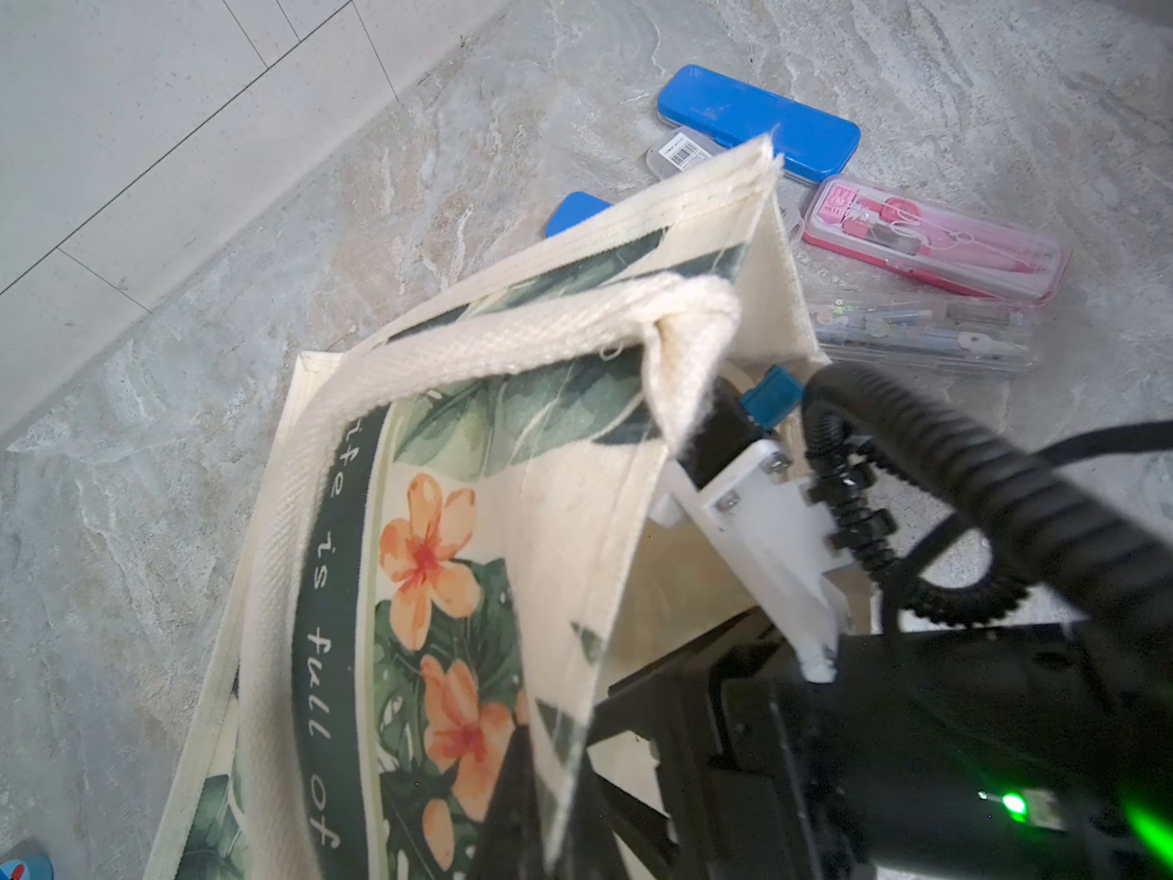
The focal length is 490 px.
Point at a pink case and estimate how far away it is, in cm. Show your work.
Location: (975, 254)
Opposite edges: (925, 281), (946, 206)
Size in the image = sqrt((946 - 925)^2 + (281 - 206)^2) = 78 px
True size ≈ 5.5 cm
Distance from the camera = focal length * true size / size in the image = 490 * 5.5 / 78 = 34.6 cm
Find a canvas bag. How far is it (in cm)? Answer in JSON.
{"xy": [467, 466], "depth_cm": 12.8}
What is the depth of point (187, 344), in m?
0.452
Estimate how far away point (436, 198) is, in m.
0.448
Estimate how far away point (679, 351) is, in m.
0.095
